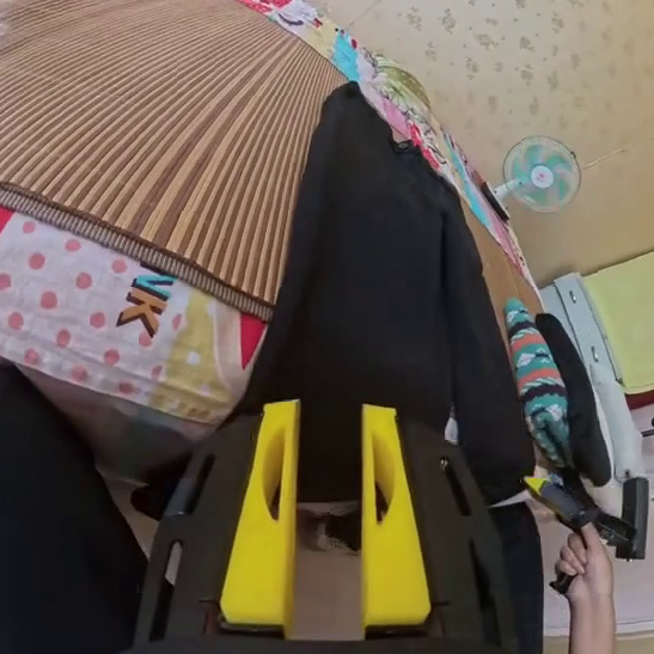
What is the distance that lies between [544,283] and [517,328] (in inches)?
98.82

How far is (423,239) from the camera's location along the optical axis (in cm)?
60.0

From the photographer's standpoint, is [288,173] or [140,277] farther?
[288,173]

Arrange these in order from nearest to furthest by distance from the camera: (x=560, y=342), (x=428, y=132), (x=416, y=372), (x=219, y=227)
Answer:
(x=219, y=227)
(x=416, y=372)
(x=560, y=342)
(x=428, y=132)

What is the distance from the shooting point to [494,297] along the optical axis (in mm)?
975

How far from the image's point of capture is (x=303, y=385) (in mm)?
304

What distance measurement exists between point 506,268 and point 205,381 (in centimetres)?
138.6

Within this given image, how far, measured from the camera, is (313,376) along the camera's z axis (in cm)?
31.3

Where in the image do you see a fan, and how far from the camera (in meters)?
(541, 175), 1.741 meters

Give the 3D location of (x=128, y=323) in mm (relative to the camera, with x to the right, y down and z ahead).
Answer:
(-142, -9, 222)

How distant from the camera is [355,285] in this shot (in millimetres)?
405

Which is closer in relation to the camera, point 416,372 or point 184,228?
point 184,228

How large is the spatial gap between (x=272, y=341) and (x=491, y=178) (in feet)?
8.23

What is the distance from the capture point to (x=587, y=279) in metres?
2.64

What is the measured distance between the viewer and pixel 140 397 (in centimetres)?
23.5

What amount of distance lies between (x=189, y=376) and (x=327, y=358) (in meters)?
0.13

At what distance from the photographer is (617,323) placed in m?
2.28

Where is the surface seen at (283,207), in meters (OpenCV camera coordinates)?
(-0.049, -0.141, 0.389)

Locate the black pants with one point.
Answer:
[390,306]
